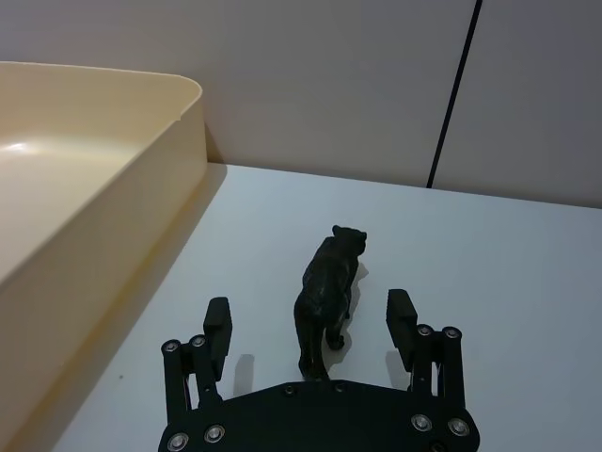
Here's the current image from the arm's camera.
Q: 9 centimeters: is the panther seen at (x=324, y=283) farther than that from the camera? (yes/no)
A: Yes
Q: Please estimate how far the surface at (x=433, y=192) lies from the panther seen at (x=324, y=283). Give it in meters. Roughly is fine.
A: roughly 0.19 meters
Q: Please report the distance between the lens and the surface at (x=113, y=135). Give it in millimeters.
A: Depth: 360 millimeters.
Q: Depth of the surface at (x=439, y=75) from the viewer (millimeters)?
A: It's about 280 millimeters away.
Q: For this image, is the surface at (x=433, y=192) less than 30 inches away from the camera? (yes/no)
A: Yes
